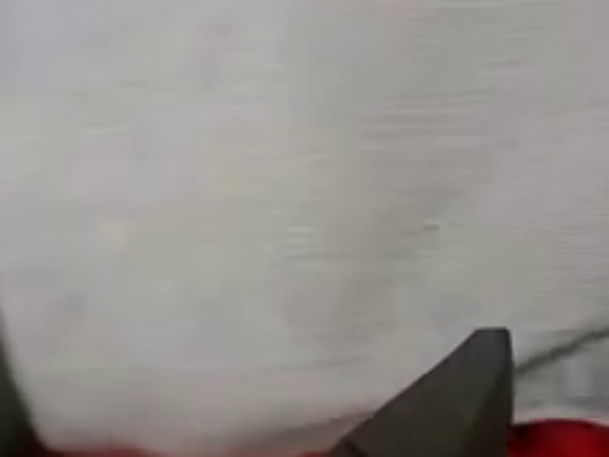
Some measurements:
Query: Find the distance between pixel (x=488, y=353) and the camera.
Result: The depth is 9.6 cm.
Query: Taking 12 cm as the threshold, is pixel (x=422, y=70) beyond it from the camera?
Result: Yes.
Query: Using depth, how far is pixel (x=422, y=70) from pixel (x=502, y=361)?
Result: roughly 7.9 cm
